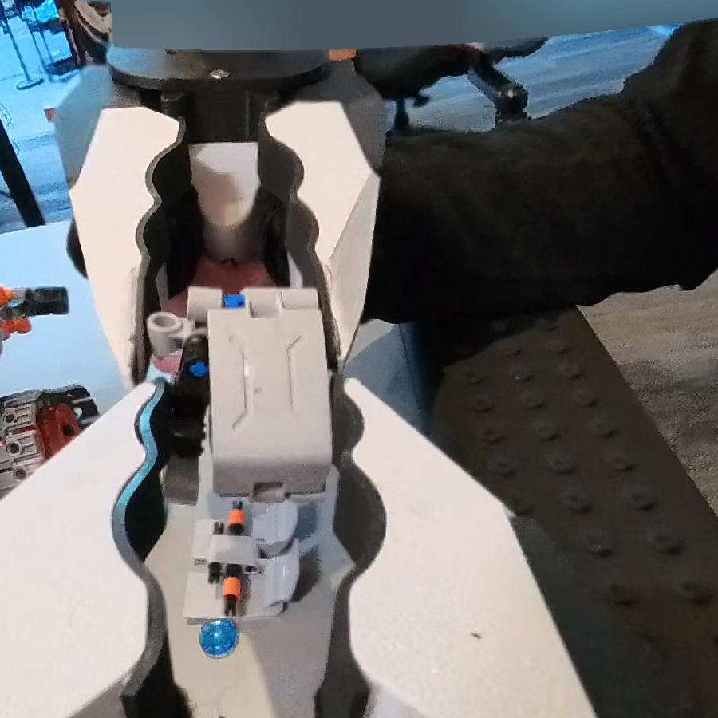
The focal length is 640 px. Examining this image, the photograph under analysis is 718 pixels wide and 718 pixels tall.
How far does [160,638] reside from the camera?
69 mm

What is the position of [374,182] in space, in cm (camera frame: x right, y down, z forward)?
(0.2, -4.5, 18.2)

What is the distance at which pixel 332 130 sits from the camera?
19.5 cm

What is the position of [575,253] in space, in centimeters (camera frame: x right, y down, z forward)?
(11.2, -5.3, 38.4)

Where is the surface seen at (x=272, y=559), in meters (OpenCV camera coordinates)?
(-0.039, 0.089, 0.272)

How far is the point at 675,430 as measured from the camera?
140.4cm

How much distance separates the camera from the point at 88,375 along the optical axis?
0.422 m

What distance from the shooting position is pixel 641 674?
0.237ft

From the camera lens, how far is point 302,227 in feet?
0.559

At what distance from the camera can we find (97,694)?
2.36 inches

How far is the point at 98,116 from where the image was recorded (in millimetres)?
190

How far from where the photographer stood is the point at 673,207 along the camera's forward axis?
38.8 cm
